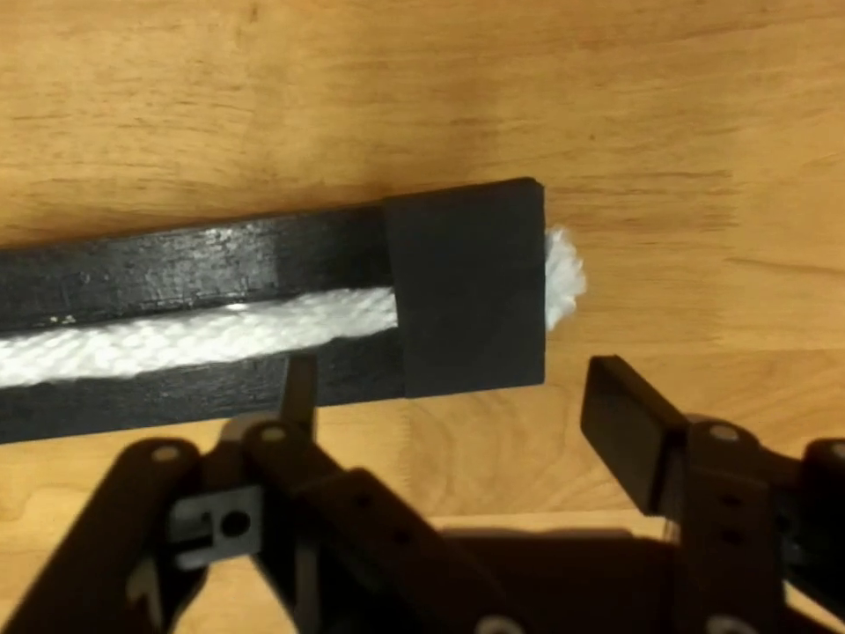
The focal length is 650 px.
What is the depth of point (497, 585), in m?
0.07
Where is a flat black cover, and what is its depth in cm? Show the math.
Position in the image: (468, 291)
Edge pixels: (462, 188), (484, 389)
Size in the image = √((484 − 462)² + (389 − 188)²) = 202 px
Physical size ≈ 6.9 cm
Depth = focal length × physical size / size in the image = 650 × 6.9 / 202 = 22.2 cm
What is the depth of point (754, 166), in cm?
25.3
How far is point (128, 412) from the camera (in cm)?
22.3
